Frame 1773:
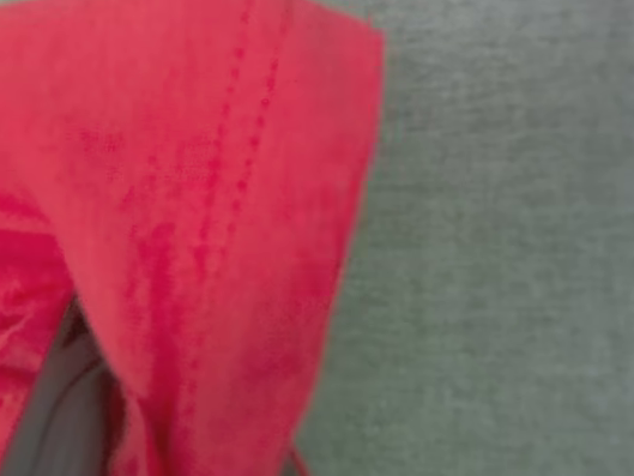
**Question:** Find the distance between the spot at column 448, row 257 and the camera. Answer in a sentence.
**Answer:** Along the camera's viewing axis, the spot at column 448, row 257 is 4.7 in out.

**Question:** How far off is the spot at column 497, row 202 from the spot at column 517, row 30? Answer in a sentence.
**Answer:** The spot at column 517, row 30 and the spot at column 497, row 202 sit about 1.2 in from each other.

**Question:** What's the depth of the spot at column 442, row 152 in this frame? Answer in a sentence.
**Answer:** The z-distance from the camera to the spot at column 442, row 152 is 4.6 in.

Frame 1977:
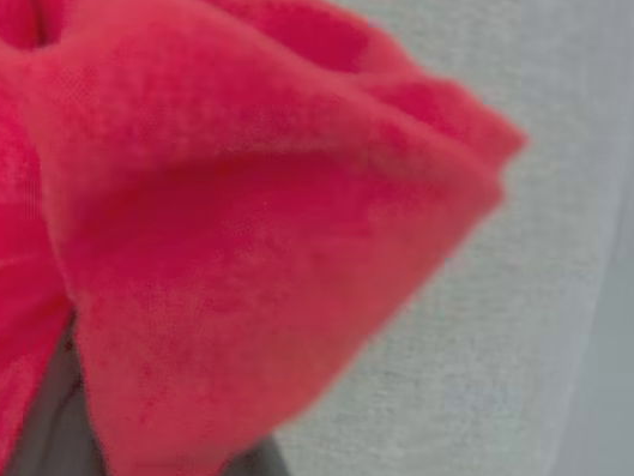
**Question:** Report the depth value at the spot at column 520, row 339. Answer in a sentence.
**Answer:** From the lens, the spot at column 520, row 339 is about 9.9 in away.

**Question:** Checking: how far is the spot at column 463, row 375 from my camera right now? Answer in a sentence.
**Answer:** The estimated depth of the spot at column 463, row 375 from the camera is 9.6 in.

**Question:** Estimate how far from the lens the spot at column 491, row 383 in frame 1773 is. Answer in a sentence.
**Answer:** Measured from the camera, the spot at column 491, row 383 in frame 1773 is 4.8 in away.

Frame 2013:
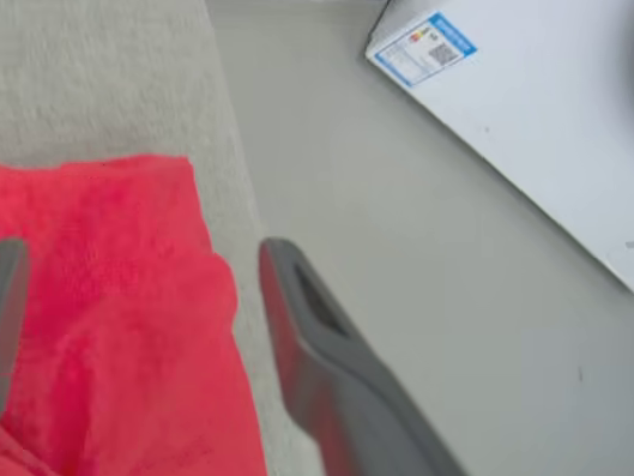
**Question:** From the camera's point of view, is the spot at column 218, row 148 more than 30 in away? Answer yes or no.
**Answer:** No

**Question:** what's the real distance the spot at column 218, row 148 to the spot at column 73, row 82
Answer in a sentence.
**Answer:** A straight line from the spot at column 218, row 148 to the spot at column 73, row 82 would be 3.0 in long.

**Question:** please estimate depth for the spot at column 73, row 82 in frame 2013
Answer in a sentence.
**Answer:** Measured from the camera, the spot at column 73, row 82 in frame 2013 is 9.7 in away.

